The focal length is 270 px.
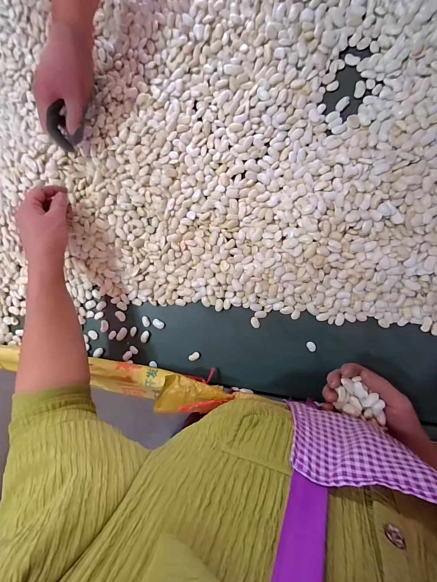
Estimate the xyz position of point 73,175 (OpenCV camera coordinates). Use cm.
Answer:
(-24.6, -19.7, 46.5)

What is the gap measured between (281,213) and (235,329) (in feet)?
0.630

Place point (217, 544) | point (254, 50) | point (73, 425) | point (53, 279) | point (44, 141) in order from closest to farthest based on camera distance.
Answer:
point (217, 544)
point (73, 425)
point (53, 279)
point (254, 50)
point (44, 141)

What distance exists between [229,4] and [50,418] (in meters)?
0.608

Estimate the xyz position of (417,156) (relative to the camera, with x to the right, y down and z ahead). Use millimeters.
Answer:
(257, -173, 352)

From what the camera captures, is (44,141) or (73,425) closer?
(73,425)

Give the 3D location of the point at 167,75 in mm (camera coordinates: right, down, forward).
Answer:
(-81, -347, 440)

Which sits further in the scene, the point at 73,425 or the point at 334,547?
the point at 73,425

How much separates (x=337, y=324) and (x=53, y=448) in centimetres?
37.6

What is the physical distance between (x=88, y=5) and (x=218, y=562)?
570mm

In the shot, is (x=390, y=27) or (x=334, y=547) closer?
(x=334, y=547)

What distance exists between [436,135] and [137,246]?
443 mm

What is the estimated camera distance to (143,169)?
17.48 inches

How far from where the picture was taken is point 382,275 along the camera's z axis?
373mm

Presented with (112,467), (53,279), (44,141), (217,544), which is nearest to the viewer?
(217,544)

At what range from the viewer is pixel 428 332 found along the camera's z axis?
1.278 feet

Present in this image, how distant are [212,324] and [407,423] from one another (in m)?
0.280

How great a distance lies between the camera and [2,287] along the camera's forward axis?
19.78 inches

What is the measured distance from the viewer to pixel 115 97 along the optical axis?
0.435m

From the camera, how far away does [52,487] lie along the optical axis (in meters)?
0.210

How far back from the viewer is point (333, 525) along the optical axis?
18.5 centimetres

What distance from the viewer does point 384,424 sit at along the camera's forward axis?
1.041 ft

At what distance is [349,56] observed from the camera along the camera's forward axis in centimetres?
39.5
